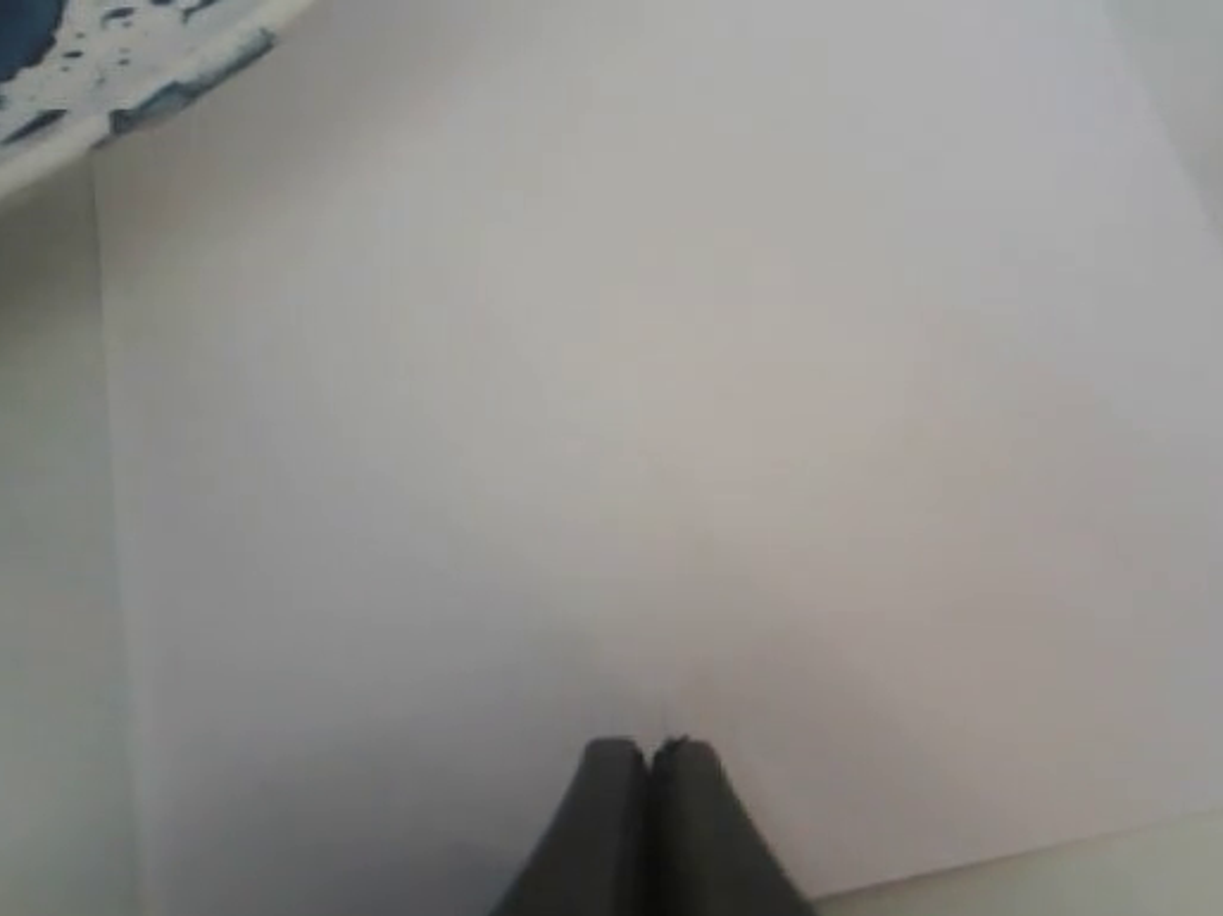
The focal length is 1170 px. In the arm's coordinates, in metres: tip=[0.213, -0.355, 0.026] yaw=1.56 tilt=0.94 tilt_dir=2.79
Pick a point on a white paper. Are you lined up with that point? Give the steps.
White paper: pixel (662, 429)
Going straight down, the gripper lands at: (612, 849)
Offset right in the picture ≈ 0.007 m
Offset up in the picture ≈ 0.056 m
Picture right, in the arm's axes = (cos(yaw), sin(yaw)) = (cos(1.56), sin(1.56)) = (0.011, 1.000)
Picture up, in the arm's axes = (-sin(yaw), cos(yaw)) = (-1.000, 0.011)
Move = offset right · picture right + offset up · picture up = 0.007 · (0.011, 1.000) + 0.056 · (-1.000, 0.011) = (-0.056, 0.008) m
New position = tip + move = (0.213, -0.355) + (-0.056, 0.008) = (0.157, -0.347) m
Length of the move = √((-0.056)² + 0.008²) = 0.057 m
Lined up (within 0.02 m)? 0.057 ≥ 0.02, so no
